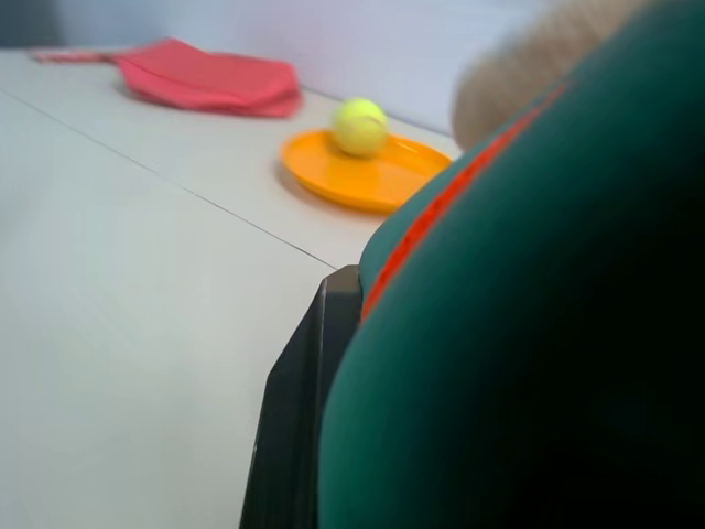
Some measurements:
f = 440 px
please estimate depth for the spot at (599, 77)
=> 4.8 cm
Looking at this photo, would you say the spot at (289, 441) is nearer to the camera than the spot at (172, 109)? Return a boolean.
=> true
I'd like the distance from the camera to the spot at (664, 147).
=> 4.4 cm
what depth is the spot at (283, 432) at
=> 6.1 cm
